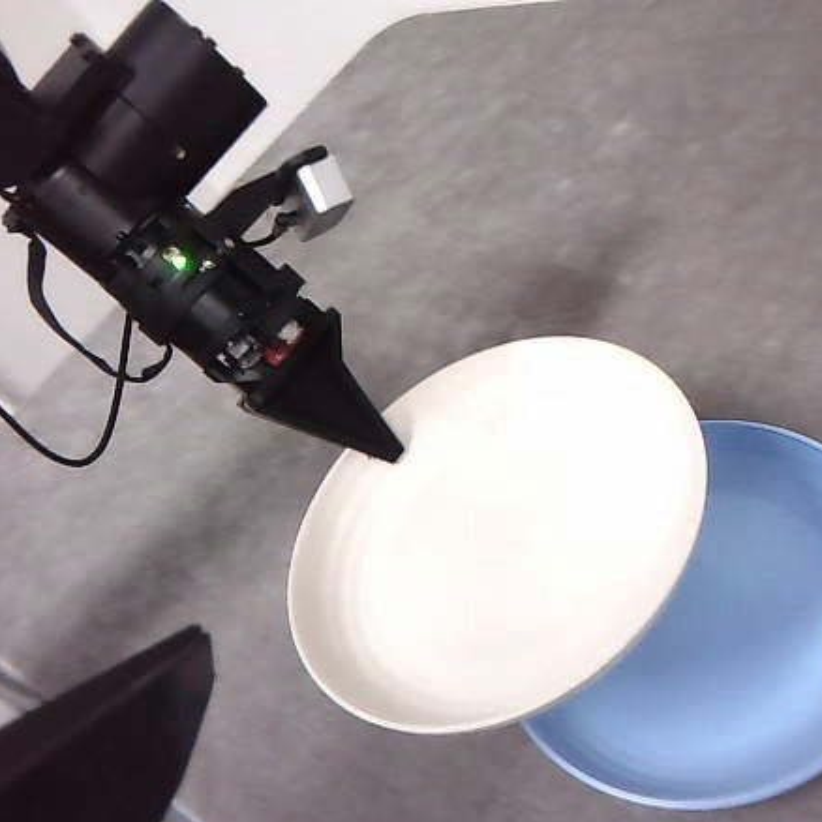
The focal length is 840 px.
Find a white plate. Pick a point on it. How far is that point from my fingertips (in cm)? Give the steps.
Where the fingertips would meet: pixel (528, 651), depth ≈ 12.3 cm
White plate: pixel (475, 573), depth ≈ 38.5 cm
Forward = object depth - fingertip depth = 38.5 - 12.3 = 26.2 cm
Right of the fingertips ≈ -2.2 cm
Down from the fingertips ≈ 2.8 cm
Straight-line distance = √(forward² + right² + down²) = √(26.2² + (-2.2)² + 2.8²) = 26.4 cm
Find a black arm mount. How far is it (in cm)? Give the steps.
Pixel: (96, 154)
Opposite edges: (110, 292), (250, 85)
Apparent size = √((250 - 110)² + (292 - 85)²) = 250 px
Real size ≈ 10.8 cm
Depth = focal length × real size / apparent size = 840 × 10.8 / 250 = 36.3 cm
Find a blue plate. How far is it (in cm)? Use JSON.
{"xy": [717, 714], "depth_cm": 38.0}
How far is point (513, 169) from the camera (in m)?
0.712
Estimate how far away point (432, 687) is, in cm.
35.3
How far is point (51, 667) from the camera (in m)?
0.565
